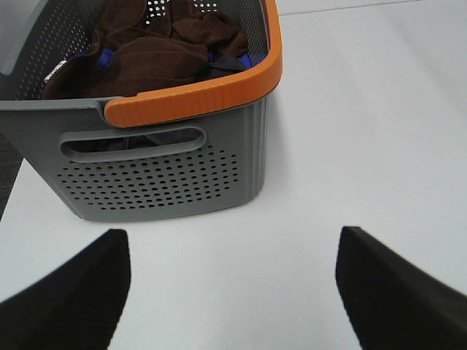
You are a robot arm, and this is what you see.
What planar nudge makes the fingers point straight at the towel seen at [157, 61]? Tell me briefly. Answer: 0.080 m left and 0.031 m up.
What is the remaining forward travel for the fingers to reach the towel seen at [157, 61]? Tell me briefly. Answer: Looks like 0.318 m.
